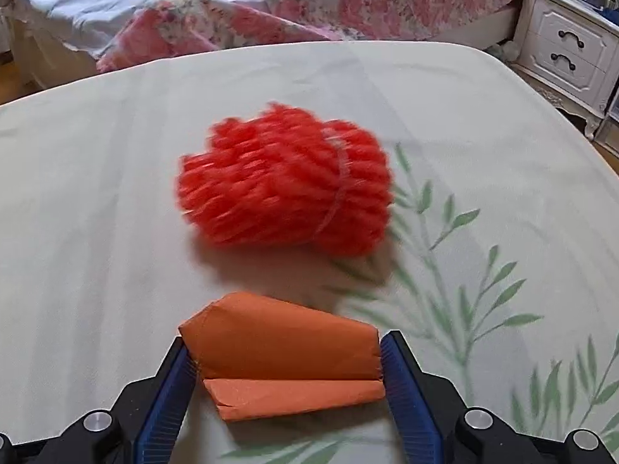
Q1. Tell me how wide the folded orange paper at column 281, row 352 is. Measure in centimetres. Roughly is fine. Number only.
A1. 3

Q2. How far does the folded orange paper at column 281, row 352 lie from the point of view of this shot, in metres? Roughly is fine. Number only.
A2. 0.11

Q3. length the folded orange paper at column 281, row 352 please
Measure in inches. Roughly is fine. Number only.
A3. 2

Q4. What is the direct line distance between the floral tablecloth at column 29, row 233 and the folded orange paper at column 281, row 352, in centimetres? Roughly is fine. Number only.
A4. 14

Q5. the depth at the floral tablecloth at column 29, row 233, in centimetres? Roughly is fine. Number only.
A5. 16

